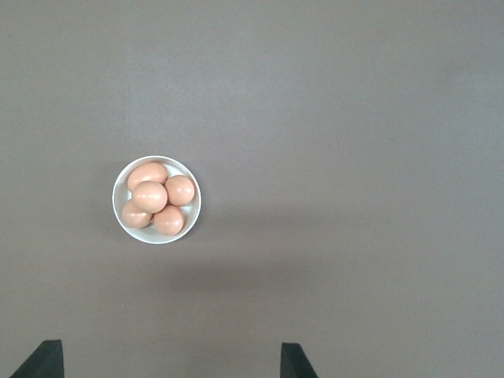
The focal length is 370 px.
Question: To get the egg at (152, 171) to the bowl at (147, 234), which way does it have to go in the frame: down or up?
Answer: down

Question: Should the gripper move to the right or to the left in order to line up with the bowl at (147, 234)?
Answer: left

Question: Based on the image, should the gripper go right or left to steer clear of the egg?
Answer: right

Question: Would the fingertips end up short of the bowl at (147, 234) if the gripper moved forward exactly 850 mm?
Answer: no

